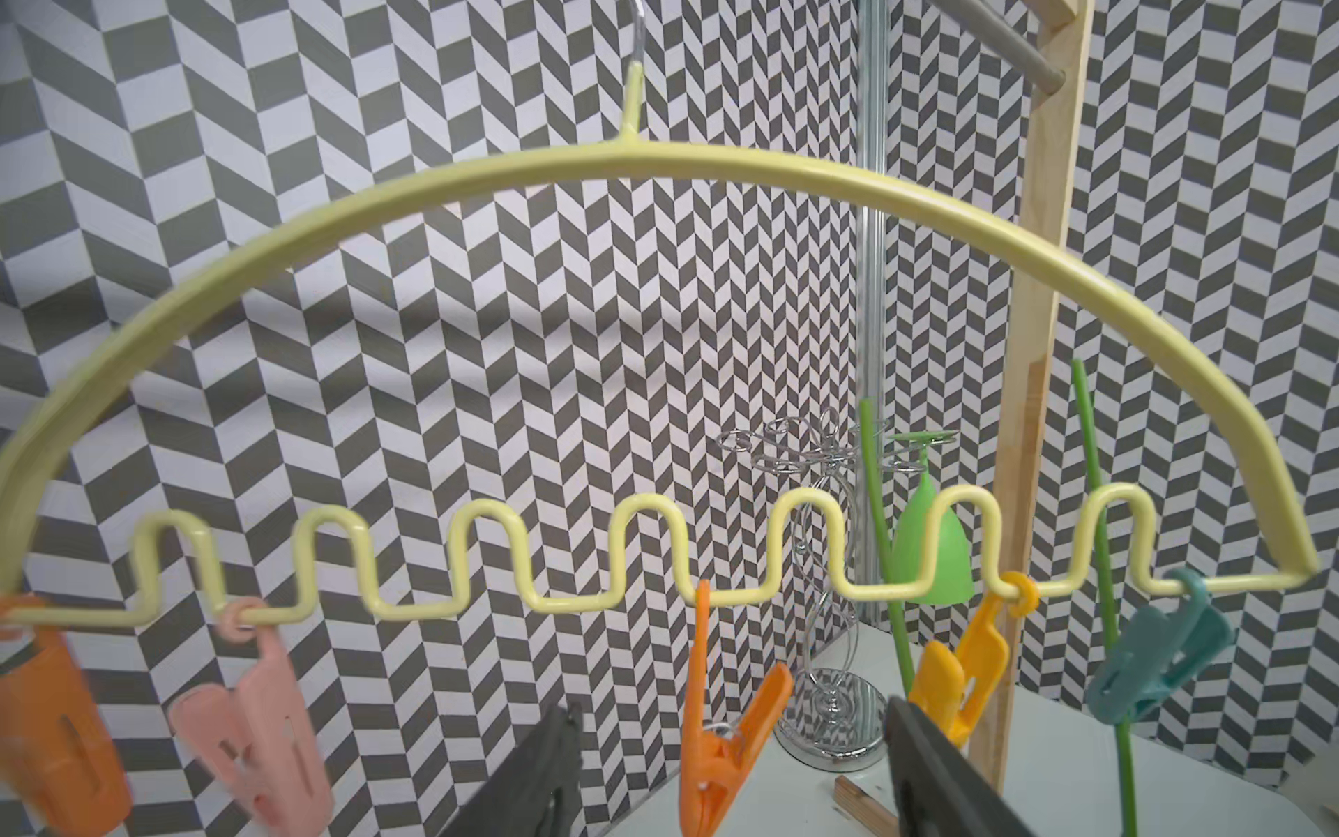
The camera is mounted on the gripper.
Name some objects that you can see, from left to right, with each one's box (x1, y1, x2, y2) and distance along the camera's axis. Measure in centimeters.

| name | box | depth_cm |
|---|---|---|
| pink clothespin | [168, 598, 333, 837] | 10.8 |
| chrome metal stand | [718, 412, 886, 772] | 53.5 |
| wooden frame | [968, 0, 1094, 792] | 24.3 |

